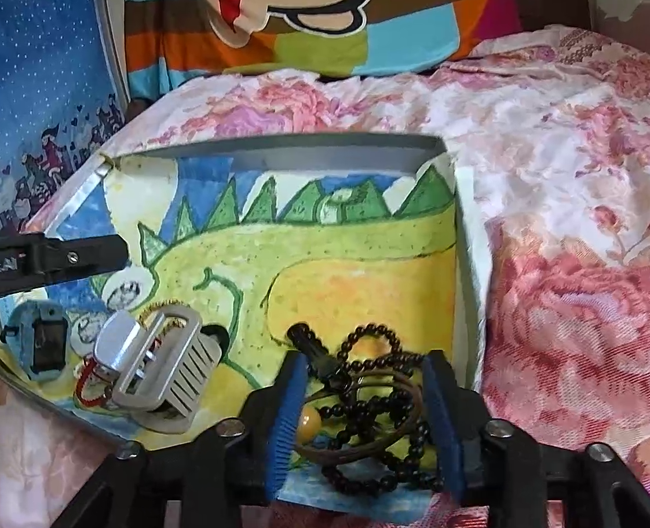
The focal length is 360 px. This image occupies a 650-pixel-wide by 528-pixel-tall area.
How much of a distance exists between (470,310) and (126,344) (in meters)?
0.17

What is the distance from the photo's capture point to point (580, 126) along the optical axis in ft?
1.28

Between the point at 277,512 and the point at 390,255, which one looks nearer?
the point at 277,512

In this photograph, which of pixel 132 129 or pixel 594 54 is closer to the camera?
pixel 132 129

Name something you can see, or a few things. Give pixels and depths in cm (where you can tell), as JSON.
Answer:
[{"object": "brown band", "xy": [358, 453]}, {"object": "tray", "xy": [465, 285], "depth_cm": 17.0}, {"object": "watch", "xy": [39, 343]}, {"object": "yellow bead", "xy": [310, 424], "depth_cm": 13.8}, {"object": "blue curtain", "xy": [4, 70]}, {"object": "pink floral bedspread", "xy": [619, 256], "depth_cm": 18.3}]

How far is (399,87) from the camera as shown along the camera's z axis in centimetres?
61.0

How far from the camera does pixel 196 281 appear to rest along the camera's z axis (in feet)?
0.76

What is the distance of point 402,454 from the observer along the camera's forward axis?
11.4 cm

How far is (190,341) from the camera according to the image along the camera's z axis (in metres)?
0.15

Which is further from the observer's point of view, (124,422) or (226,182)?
(226,182)

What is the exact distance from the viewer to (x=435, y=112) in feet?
1.54

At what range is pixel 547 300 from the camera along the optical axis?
16.4cm

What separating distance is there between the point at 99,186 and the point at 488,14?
1.17 meters

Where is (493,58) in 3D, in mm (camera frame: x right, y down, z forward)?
(509, -653, 888)

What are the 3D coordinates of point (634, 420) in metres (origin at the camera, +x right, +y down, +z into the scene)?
(0.124, 0.064, 0.093)

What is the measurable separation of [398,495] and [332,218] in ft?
0.63

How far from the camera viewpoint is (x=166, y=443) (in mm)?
137

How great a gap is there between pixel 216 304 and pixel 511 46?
1.20 metres
